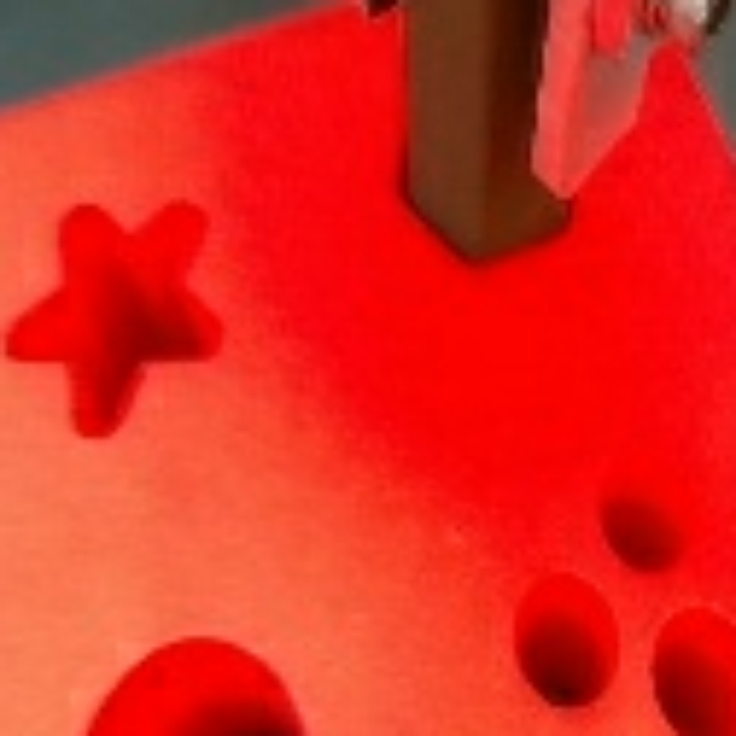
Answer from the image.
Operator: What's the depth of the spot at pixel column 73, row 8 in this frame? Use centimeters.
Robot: about 26.5 cm
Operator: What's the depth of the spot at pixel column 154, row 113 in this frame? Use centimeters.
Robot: about 18.3 cm
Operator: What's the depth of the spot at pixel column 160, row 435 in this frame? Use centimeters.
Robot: about 15.7 cm
